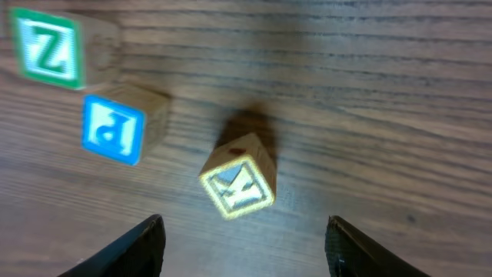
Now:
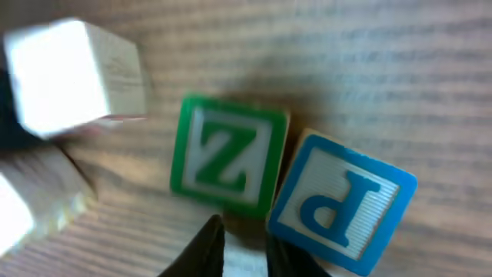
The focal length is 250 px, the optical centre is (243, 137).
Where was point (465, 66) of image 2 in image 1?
out of view
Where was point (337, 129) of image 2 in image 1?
[153, 38]
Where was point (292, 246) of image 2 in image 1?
on the gripper
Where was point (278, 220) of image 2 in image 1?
moved
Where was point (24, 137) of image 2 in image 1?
moved
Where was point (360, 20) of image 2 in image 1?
out of view
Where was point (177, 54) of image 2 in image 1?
out of view
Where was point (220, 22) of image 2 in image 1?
out of view
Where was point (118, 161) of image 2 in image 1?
[9, 57]
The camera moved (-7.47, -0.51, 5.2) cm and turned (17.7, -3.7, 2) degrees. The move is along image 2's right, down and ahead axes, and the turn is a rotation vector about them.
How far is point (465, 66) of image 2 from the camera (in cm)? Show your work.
Same point in image 1: out of view, so can't triangulate
Estimated depth ≈ 8.3 cm
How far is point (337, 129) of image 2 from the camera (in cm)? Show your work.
Same point in image 1: (153, 38)
Lens distortion: small
Corrected for the turn = (153, 38) rotated by (-17.7, 3.7, -2) degrees = (174, 124)
Disparity in x = 174 − 337 = -163 px
Pixels from centre = 174 − 243 = -69 px
Depth = (focal length × move right − pixels from centre × move ahead) ÷ disparity = (250 × (-7.47) − (-69) × 5.2) ÷ (-163) = (-1867.5 − (-358.8)) ÷ (-163) = -1508.7 ÷ (-163) = 9.3 cm
